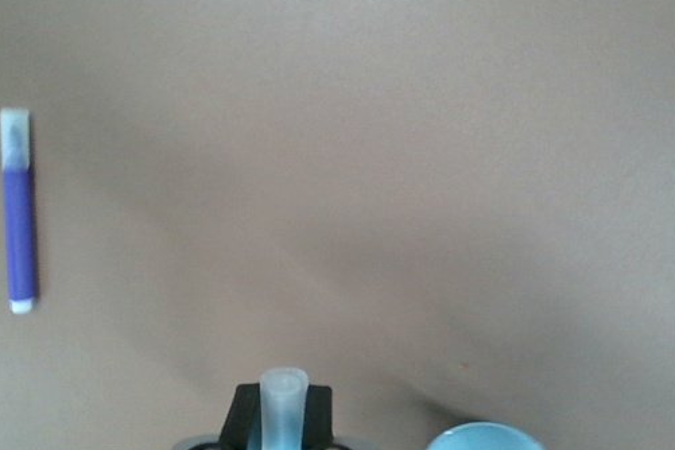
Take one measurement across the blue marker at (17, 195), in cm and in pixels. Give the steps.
Real size ≈ 13.5 cm
Endpoints: (13, 108), (23, 312)
Size in the image = √((23 − 13)² + (312 − 108)²) = 204 px
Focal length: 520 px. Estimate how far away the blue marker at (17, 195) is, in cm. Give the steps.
Depth = focal length × real size ÷ size in the image = 520 × 13.5 ÷ 204 = 34.4 cm
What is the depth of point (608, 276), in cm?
29.6
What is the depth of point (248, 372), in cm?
34.7
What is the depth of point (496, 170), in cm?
29.2
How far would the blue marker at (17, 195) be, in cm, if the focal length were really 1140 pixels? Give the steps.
Depth = focal length × real size ÷ size in the image = 1140 × 13.5 ÷ 204 = 75.4 cm
